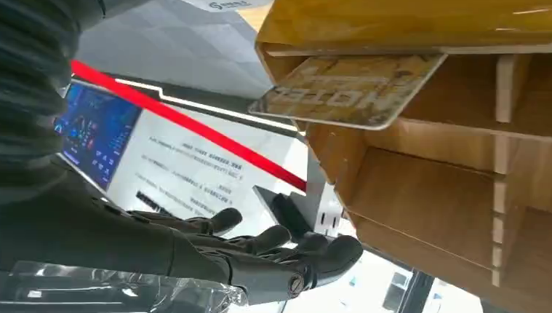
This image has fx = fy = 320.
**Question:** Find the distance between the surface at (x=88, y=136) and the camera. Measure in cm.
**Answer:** The image puts the surface at (x=88, y=136) at a depth of 528.6 cm.

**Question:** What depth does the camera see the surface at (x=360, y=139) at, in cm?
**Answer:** Relative to the camera, the surface at (x=360, y=139) sits at a depth of 22.6 cm.

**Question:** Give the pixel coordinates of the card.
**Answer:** (x=345, y=90)

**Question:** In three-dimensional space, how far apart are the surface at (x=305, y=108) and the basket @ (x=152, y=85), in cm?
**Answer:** I don't see any basket in this image.

